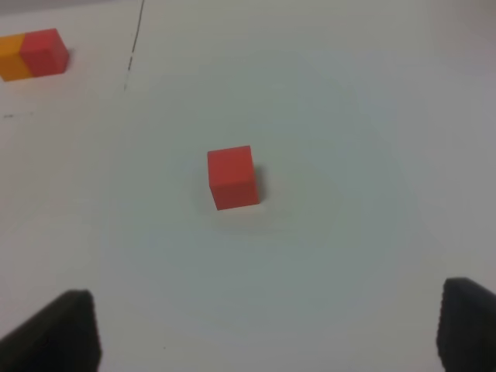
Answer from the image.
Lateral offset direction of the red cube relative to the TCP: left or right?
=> Relative to my fingers, the red cube is on my left.
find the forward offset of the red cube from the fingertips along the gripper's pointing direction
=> Counting only the direction the gripper points, the red cube is ahead of the jaw tips by 26.6 centimeters.
